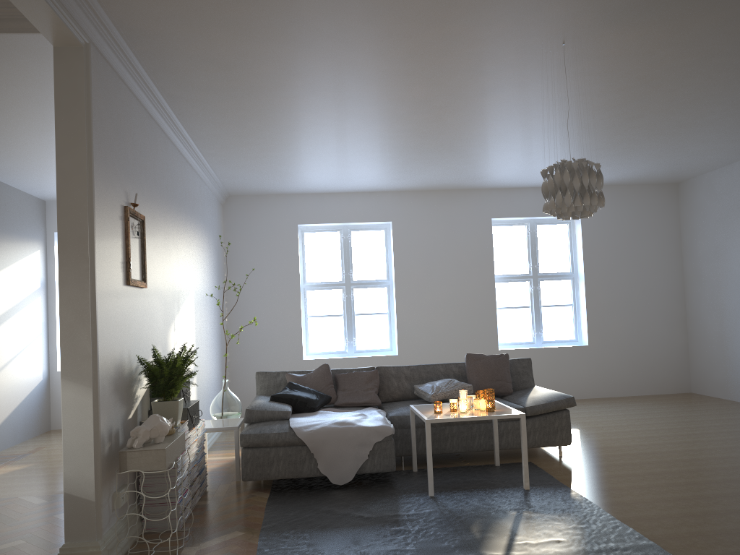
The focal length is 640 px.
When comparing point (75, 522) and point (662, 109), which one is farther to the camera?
point (662, 109)

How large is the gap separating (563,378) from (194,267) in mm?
4963

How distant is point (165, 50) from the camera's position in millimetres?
3703

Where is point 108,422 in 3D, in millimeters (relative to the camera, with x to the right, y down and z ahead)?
(-1359, 699, 3325)

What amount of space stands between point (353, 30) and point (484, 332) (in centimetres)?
536

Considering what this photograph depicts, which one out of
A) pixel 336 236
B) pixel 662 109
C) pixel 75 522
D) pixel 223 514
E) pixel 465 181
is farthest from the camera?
pixel 336 236

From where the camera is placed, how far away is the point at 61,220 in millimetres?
3157

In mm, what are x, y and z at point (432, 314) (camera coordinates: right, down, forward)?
(802, 347, 8220)

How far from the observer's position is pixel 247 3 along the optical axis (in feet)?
10.5

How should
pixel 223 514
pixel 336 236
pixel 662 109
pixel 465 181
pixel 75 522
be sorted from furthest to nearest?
pixel 336 236, pixel 465 181, pixel 662 109, pixel 223 514, pixel 75 522

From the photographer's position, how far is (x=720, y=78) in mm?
4587

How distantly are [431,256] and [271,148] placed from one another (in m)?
3.03

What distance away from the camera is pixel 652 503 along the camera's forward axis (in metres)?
3.86

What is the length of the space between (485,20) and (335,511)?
2998mm

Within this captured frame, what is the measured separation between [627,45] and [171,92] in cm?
297

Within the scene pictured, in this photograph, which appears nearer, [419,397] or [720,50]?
[720,50]

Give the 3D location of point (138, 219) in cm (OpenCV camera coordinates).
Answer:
(-144, -43, 400)

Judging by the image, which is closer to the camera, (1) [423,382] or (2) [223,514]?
(2) [223,514]

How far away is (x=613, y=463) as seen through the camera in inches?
192

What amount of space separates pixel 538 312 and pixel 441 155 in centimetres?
306

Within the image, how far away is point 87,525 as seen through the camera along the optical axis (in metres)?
3.10

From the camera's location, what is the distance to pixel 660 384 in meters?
8.44

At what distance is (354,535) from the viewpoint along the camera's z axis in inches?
138
